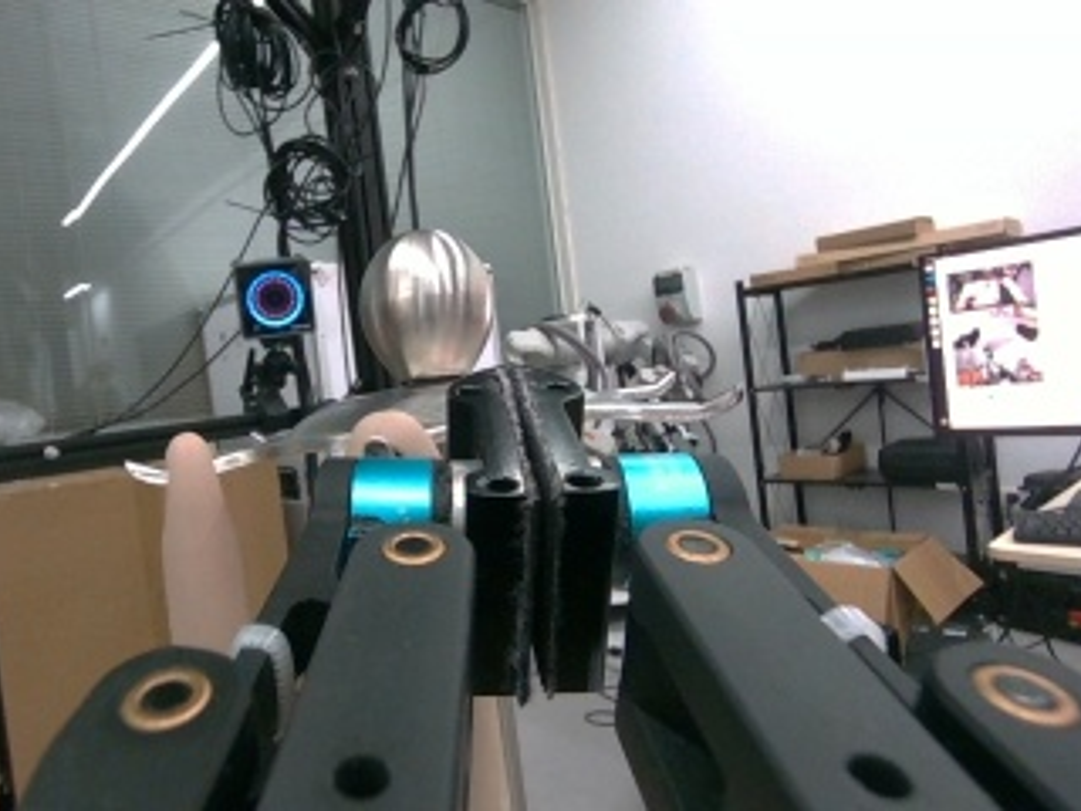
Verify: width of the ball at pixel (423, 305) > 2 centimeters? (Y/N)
Y
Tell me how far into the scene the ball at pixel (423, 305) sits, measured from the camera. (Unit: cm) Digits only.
16.6
